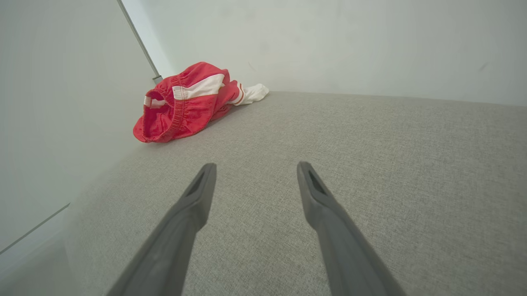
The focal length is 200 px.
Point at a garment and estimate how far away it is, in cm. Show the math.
Pixel: (194, 95)
Endpoints: (180, 73), (207, 123)
Size in pixels = sqrt((207 - 180)^2 + (123 - 73)^2) = 57 px
Real size ≈ 10.3 cm
Depth = focal length * real size / size in pixels = 200 * 10.3 / 57 = 36.1 cm
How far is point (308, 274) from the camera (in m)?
0.153
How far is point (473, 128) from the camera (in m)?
0.218
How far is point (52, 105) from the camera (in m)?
0.736
